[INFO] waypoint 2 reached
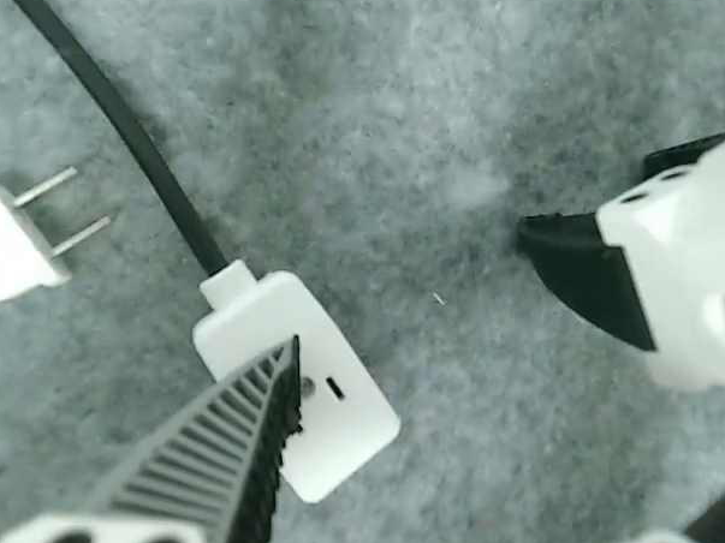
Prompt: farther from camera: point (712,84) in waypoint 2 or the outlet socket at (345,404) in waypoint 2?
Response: Point (712,84) in waypoint 2 is further.

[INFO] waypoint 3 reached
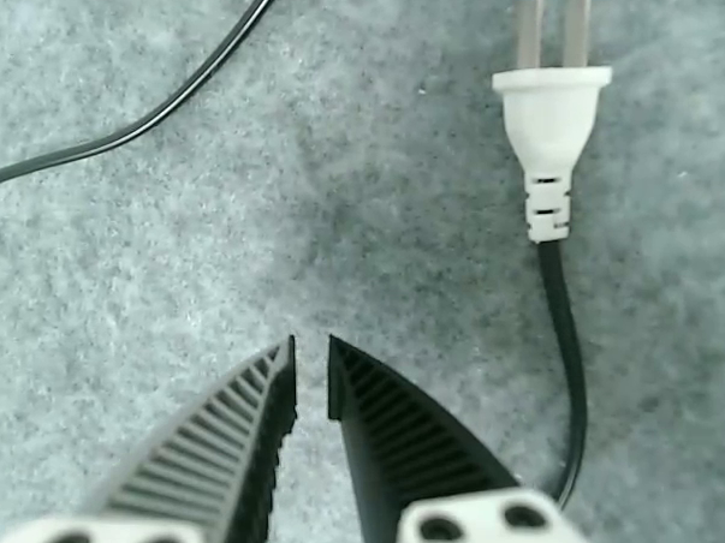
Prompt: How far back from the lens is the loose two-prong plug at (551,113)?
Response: Approximately 118 mm.

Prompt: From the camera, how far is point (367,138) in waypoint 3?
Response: I'd say 143 mm.

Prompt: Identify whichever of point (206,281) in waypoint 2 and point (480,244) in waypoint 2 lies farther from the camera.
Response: Point (480,244) in waypoint 2 is more distant.

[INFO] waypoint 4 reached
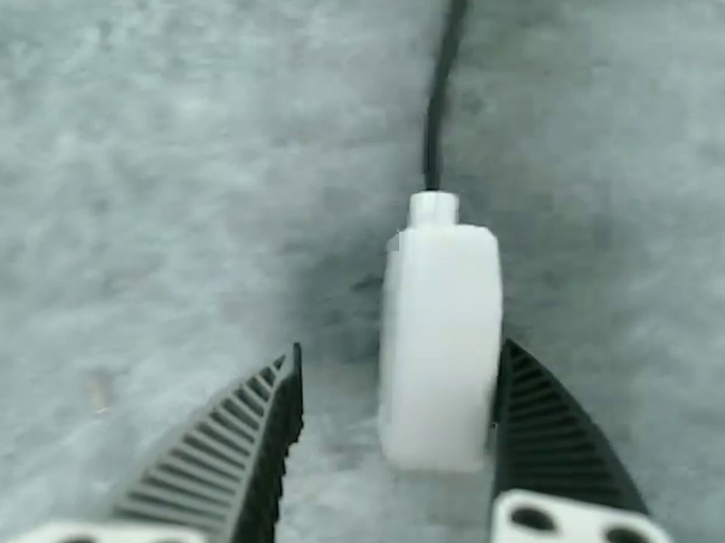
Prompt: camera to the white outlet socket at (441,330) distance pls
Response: 112 mm from the camera.

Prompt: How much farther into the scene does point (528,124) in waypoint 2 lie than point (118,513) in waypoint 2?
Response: Looks like 95 mm.

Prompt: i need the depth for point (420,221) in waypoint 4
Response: I'd say 117 mm.

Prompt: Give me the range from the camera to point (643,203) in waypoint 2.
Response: Depth: 103 mm.

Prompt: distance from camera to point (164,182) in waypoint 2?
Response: Roughly 130 mm from the viewpoint.

